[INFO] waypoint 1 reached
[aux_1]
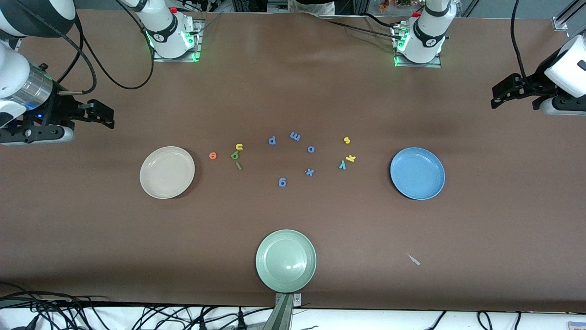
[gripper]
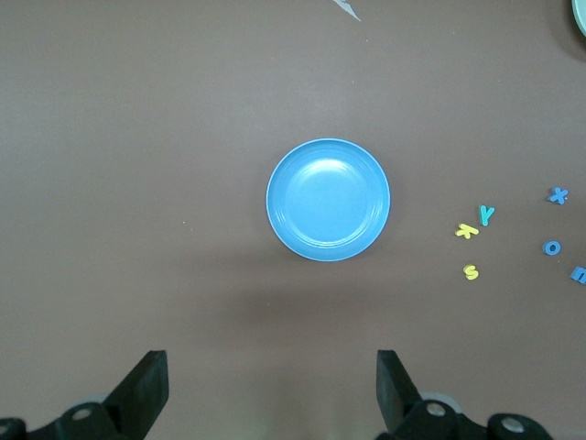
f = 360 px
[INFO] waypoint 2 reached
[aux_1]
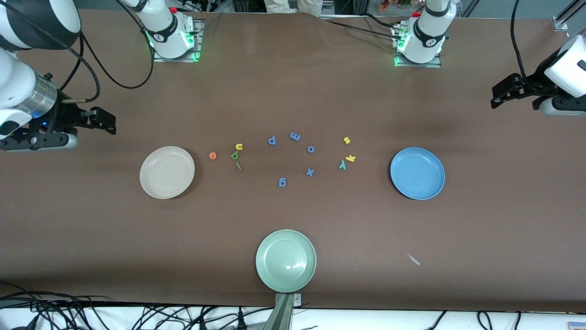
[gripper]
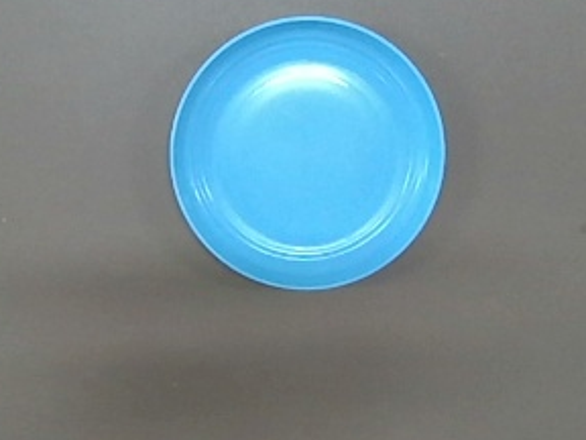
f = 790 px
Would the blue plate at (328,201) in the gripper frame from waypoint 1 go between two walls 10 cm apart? No.
